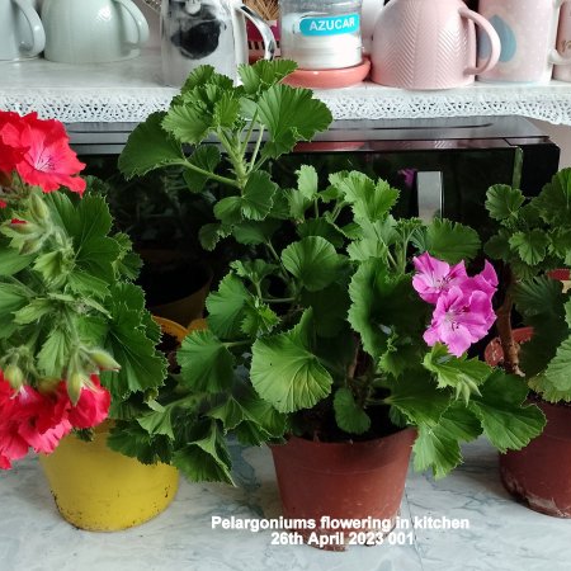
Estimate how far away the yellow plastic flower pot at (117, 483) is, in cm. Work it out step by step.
Edges: (43, 473), (179, 473)
Actual span ≈ 14.7 cm
Apparent span = 179 − 43 = 136 px
Focal length ≈ 760 px
Distance = focal length × actual span ÷ apparent span = 760 × 14.7 ÷ 136 = 82.1 cm
